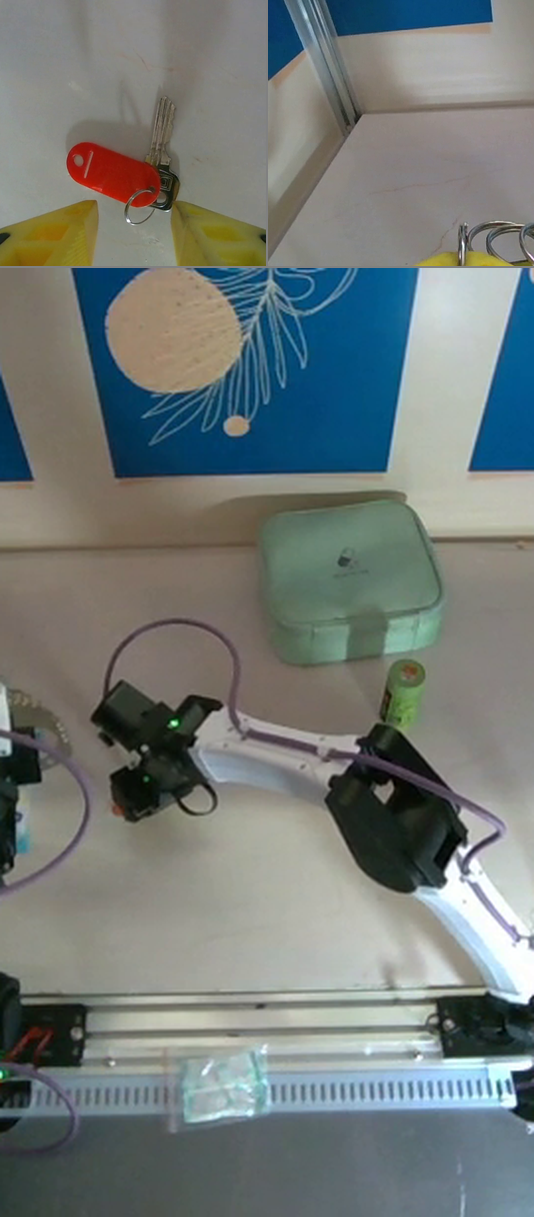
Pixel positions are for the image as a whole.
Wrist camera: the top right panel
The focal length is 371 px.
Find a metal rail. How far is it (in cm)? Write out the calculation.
Position in the image: (306, 13)
Edge pixels: (294, 23), (328, 9)
Apparent size = sqrt((328 - 294)^2 + (23 - 9)^2) = 37 px
Actual size ≈ 5.5 cm
Depth = focal length * actual size / apparent size = 371 * 5.5 / 37 = 55.1 cm
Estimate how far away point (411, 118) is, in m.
0.602
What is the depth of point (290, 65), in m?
0.534
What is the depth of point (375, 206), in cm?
45.3
